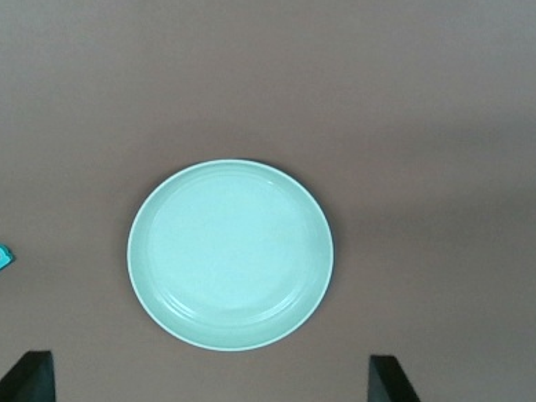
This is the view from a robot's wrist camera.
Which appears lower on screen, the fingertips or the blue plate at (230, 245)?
the fingertips
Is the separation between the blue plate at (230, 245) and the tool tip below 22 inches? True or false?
true
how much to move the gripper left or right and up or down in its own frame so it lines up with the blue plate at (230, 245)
0.2 inches to the left; 2.2 inches down
